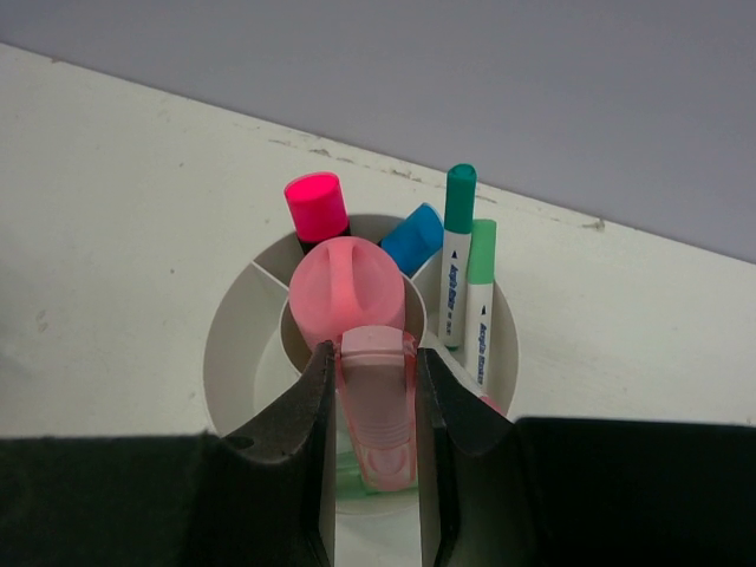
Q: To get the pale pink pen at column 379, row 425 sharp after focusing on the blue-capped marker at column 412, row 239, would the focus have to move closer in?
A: Yes.
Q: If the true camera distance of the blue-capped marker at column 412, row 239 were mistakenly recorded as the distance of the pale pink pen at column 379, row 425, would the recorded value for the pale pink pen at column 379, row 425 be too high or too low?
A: Too high.
